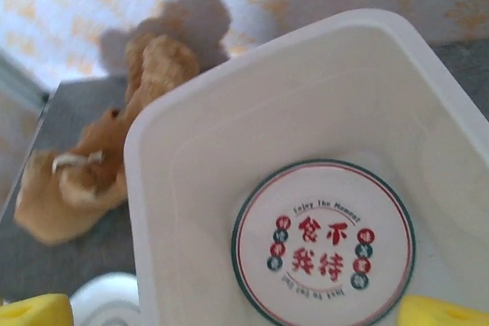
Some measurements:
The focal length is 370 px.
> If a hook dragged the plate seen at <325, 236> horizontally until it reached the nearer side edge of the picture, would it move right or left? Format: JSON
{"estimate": "right"}
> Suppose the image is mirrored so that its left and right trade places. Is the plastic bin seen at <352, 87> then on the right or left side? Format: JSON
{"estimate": "left"}
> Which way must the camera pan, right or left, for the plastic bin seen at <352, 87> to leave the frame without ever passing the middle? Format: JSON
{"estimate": "left"}
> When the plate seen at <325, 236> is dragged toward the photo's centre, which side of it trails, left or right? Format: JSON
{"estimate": "right"}
